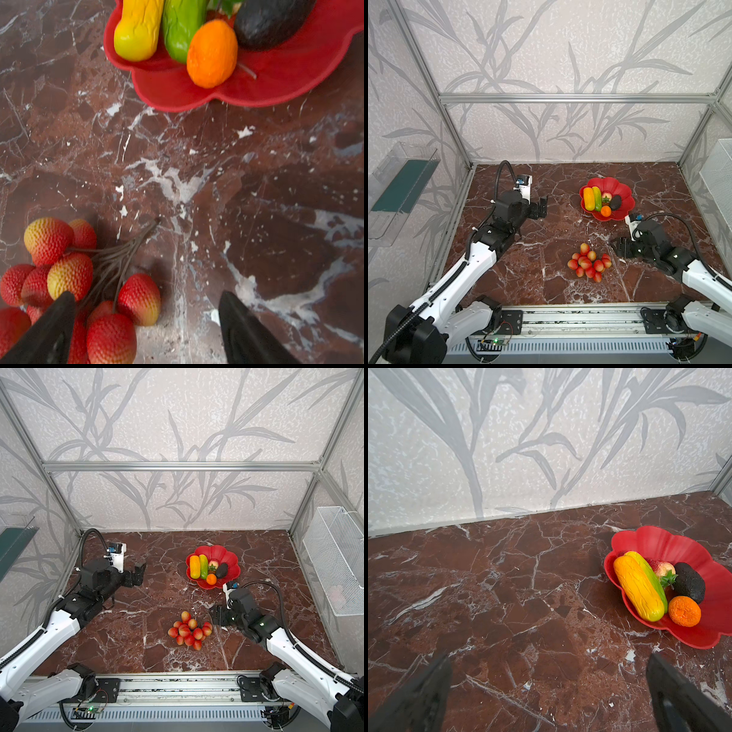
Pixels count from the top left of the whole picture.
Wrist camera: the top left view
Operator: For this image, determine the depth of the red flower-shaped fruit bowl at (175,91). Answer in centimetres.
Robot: The scene depth at the red flower-shaped fruit bowl at (175,91) is 20.4 cm.
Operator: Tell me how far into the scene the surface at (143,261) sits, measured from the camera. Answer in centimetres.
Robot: The range from the camera to the surface at (143,261) is 20.4 cm.
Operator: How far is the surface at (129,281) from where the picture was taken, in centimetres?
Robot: The scene depth at the surface at (129,281) is 17.2 cm.
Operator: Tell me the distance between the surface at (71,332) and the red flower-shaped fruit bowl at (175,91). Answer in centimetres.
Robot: The surface at (71,332) and the red flower-shaped fruit bowl at (175,91) sit about 19.4 cm from each other.
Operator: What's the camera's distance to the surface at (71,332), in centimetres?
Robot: The surface at (71,332) lies at roughly 8.2 cm from the camera.
